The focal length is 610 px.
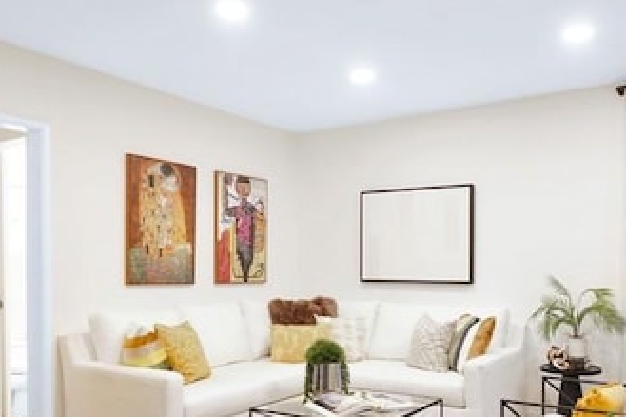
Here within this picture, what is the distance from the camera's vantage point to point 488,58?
3854 mm

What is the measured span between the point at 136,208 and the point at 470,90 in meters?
2.53

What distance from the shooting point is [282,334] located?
4676mm

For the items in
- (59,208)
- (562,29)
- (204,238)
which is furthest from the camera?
(204,238)

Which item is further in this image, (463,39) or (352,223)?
(352,223)

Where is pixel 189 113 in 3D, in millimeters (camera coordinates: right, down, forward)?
(-925, -707, 4937)

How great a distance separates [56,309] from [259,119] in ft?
7.83

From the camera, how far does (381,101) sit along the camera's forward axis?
488 centimetres

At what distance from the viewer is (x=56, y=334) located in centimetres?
392

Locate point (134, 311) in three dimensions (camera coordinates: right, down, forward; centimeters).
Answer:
(-122, 72, 431)

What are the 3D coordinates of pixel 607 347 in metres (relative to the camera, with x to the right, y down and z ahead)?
(2.10, 0.98, 4.09)

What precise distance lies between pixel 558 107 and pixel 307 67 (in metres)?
1.89

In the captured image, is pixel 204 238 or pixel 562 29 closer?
pixel 562 29

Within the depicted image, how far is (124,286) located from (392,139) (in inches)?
99.5

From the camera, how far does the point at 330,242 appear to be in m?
5.72

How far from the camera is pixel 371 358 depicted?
15.6ft

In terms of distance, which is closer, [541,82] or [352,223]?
[541,82]

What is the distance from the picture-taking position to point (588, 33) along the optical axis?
3.43 metres

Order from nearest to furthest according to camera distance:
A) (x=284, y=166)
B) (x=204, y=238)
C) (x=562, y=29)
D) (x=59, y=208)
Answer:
(x=562, y=29), (x=59, y=208), (x=204, y=238), (x=284, y=166)

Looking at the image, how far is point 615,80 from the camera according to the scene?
4188 mm

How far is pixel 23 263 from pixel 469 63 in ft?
11.8

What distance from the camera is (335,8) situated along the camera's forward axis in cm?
323

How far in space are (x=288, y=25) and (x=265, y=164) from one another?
2.27 metres
